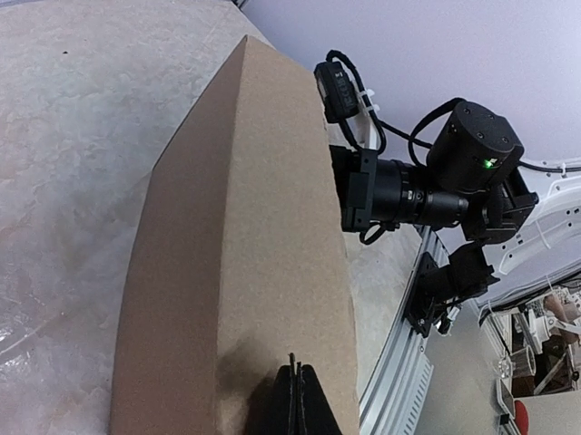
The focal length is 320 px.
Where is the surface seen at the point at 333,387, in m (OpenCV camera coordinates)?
(0.015, 0.061, 0.104)

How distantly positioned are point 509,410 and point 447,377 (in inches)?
14.80

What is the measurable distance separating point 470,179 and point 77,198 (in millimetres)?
337

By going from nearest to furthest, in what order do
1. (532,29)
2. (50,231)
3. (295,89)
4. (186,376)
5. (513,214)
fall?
(186,376)
(295,89)
(50,231)
(513,214)
(532,29)

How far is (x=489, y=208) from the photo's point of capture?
9.56 inches

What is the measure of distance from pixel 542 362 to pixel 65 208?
398.1 cm

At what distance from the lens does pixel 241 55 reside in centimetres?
18.4

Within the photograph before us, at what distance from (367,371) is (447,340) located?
26.9cm

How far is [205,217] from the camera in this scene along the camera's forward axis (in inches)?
5.17

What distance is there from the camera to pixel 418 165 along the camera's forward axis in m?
0.280

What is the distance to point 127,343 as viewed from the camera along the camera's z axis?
0.184 m

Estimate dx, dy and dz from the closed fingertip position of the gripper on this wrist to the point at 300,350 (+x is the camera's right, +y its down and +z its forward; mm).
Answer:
(2, -5, 11)

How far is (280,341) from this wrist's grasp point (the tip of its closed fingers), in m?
0.013

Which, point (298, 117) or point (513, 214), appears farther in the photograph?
point (513, 214)

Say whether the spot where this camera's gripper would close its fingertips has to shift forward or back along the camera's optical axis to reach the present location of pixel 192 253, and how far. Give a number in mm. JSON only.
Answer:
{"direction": "forward", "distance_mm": 37}

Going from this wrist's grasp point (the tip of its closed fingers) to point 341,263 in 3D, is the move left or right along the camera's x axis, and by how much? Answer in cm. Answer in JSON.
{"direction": "right", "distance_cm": 2.1}

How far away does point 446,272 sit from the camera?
0.512m

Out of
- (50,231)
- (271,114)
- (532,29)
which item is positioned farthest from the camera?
(532,29)

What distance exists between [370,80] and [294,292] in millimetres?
638

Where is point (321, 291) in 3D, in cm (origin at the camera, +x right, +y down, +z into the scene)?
(1.2, 2.9, 12.3)

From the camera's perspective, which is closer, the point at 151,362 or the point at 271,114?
the point at 151,362

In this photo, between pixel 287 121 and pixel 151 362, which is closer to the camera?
pixel 151 362

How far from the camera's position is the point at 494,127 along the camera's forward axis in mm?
206

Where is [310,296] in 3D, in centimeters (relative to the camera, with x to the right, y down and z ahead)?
(0.7, 3.0, 11.9)

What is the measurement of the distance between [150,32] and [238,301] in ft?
1.564

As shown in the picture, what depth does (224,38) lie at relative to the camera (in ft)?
1.719

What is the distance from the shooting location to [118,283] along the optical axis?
24.2cm
